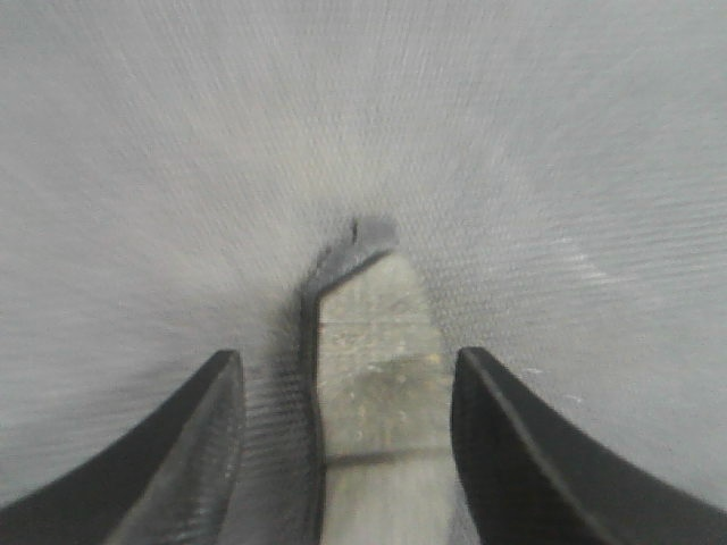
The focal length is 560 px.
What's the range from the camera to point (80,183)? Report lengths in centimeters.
14.0 centimeters or so.
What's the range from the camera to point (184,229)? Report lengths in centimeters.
14.5 centimeters or so.
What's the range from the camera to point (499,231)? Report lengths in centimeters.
16.4 centimeters or so.
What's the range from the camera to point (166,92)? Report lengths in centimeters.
14.2 centimeters or so.
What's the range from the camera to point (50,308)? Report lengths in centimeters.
14.0 centimeters or so.
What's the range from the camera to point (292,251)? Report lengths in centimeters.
15.1 centimeters or so.
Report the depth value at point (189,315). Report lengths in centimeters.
Looks like 14.6 centimeters.
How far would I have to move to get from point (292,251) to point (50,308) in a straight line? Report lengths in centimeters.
It comes to 6.1 centimeters.
